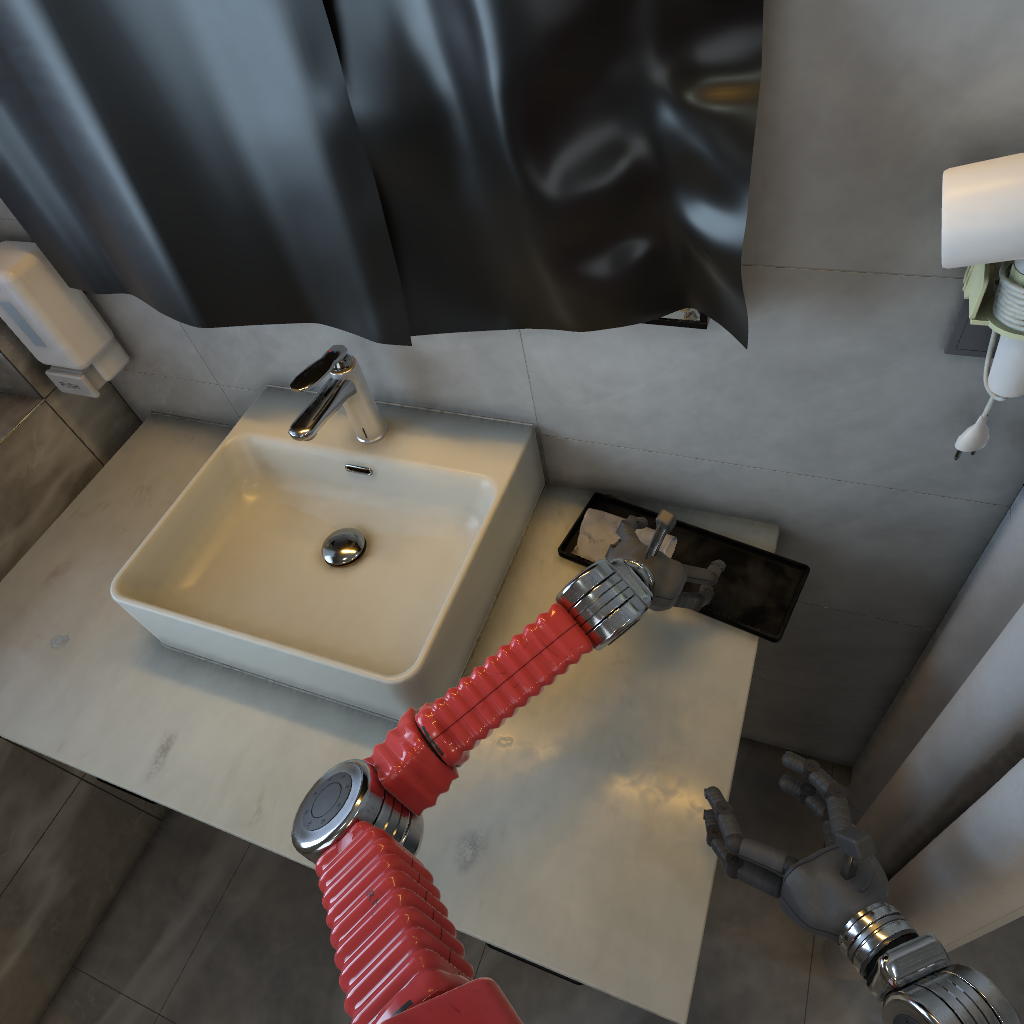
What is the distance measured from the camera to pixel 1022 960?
1.295 meters

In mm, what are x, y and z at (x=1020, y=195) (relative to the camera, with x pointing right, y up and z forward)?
(357, 222, 501)

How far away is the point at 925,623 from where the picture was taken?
1.069 meters

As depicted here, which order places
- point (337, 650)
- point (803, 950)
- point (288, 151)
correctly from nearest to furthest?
point (288, 151) → point (337, 650) → point (803, 950)

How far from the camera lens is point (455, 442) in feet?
3.391

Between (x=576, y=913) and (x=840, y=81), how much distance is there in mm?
812

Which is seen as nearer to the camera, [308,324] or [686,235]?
[686,235]

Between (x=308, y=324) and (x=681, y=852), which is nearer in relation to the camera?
(x=681, y=852)

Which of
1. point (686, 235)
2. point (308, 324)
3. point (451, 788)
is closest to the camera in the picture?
point (686, 235)

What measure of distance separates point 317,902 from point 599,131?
62.44 inches

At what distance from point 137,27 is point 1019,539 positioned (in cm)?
101.9

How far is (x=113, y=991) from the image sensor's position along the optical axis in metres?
1.508

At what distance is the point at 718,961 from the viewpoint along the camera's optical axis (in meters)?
1.368

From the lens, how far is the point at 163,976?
1511 mm

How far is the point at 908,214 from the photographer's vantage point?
2.070ft

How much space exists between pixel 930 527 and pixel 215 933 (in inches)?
63.37

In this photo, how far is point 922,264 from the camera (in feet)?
2.167

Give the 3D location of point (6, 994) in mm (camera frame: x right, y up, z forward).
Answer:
(-1001, -955, 1412)

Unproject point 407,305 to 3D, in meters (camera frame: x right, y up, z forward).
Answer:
(-0.127, 0.251, 0.868)

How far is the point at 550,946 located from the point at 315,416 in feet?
2.200

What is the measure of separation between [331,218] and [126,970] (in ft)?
5.331

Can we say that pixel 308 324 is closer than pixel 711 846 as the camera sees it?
No

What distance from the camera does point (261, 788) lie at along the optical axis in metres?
0.893
